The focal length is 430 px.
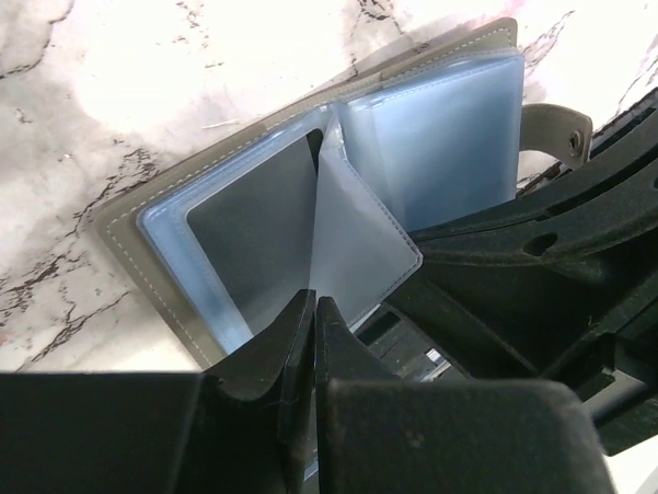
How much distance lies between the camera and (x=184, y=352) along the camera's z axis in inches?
6.37

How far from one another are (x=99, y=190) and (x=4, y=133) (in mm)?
25

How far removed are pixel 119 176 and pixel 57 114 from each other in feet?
0.071

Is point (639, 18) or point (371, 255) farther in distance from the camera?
point (639, 18)

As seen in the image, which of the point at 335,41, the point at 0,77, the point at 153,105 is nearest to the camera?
the point at 0,77

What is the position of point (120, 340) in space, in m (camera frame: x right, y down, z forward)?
(-0.071, 0.032, 0.144)

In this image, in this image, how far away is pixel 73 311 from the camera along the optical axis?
0.131 meters

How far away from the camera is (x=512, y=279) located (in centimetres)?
13.3

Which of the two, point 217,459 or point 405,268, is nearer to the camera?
point 217,459

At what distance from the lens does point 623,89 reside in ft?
0.828

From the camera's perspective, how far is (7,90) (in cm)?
9.9

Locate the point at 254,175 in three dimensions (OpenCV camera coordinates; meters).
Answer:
(-0.024, -0.023, 0.139)

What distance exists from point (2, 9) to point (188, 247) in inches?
2.79

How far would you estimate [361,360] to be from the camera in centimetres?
8.7

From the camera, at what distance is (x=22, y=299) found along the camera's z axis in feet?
0.398

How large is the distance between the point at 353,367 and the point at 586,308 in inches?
3.03

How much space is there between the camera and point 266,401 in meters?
0.058

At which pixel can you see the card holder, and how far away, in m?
[142, 220], 0.123 m
